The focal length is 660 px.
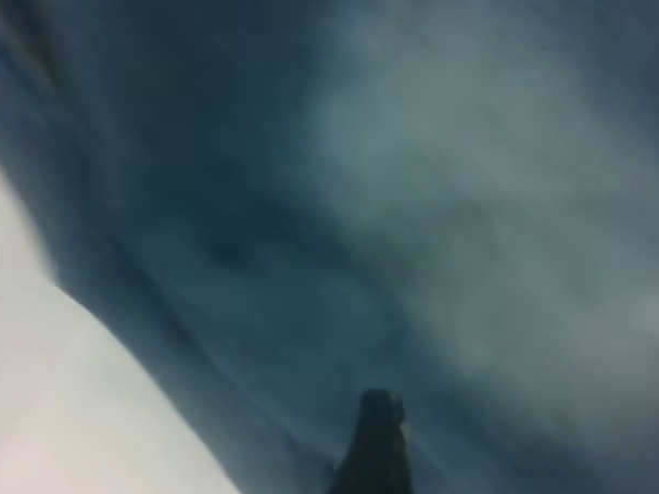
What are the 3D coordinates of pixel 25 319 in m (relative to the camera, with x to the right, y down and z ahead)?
(-0.098, 0.024, 0.215)

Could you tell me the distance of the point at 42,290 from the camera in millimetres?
215

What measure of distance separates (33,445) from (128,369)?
0.04 m

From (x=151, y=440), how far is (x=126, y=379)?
0.02 m

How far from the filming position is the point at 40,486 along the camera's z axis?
0.709 feet

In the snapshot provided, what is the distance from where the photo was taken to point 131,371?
0.21 m

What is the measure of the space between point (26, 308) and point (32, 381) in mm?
24

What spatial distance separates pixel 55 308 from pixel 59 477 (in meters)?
0.06

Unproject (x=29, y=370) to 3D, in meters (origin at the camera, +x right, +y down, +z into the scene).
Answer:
(-0.097, 0.040, 0.214)

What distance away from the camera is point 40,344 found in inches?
8.44

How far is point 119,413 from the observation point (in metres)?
0.21

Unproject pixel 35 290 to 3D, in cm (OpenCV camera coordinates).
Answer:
(-9.5, 1.4, 21.5)

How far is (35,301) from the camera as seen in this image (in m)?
0.21

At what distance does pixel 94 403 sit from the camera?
0.21 meters

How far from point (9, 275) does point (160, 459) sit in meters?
0.08

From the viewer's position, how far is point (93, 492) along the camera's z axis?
8.40 inches

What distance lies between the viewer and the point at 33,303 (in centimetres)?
21.5
